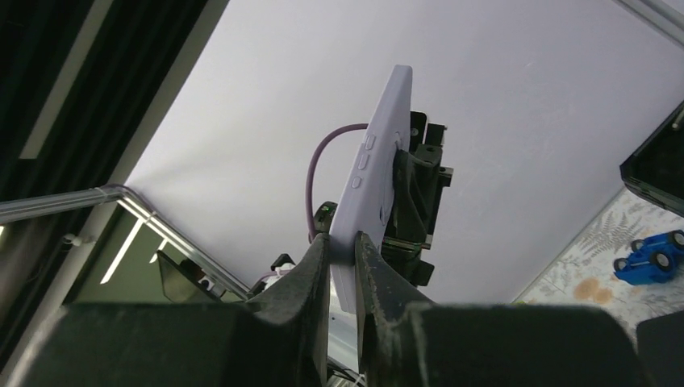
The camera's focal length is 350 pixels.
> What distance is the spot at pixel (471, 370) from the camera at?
3.0cm.
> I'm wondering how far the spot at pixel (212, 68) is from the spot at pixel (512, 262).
84.9cm.
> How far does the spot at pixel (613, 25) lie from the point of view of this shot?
68.6cm.
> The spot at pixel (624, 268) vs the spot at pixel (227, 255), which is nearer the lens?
The spot at pixel (624, 268).
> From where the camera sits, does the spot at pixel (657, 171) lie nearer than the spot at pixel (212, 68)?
Yes.
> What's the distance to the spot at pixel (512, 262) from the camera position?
79.8cm.
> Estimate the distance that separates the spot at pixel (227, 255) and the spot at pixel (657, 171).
87.2cm.
